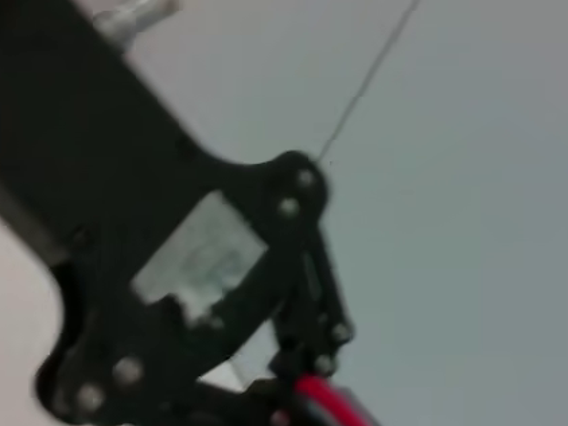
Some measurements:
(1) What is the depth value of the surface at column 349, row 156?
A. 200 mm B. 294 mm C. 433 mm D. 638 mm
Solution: D.
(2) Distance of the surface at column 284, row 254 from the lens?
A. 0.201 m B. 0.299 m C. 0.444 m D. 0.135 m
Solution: A.
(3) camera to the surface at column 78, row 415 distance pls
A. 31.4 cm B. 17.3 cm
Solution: B.
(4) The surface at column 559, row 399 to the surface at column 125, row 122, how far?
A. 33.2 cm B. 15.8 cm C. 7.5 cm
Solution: A.
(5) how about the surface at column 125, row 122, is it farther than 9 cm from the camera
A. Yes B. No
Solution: A.
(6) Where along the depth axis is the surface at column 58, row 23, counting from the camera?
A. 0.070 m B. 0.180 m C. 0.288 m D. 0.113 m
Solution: B.
